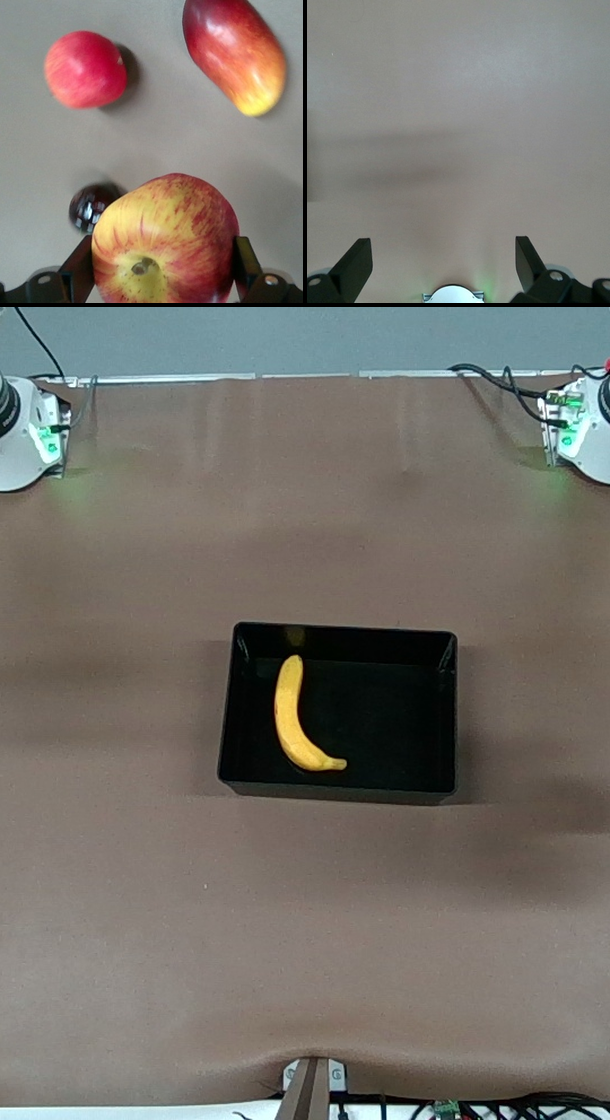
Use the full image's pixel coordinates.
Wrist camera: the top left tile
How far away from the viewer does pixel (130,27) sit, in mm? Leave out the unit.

312

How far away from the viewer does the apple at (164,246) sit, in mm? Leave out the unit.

120

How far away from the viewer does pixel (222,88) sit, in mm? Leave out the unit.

251

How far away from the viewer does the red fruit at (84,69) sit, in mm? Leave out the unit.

272

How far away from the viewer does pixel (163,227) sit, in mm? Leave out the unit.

121

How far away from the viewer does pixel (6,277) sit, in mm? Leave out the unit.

502

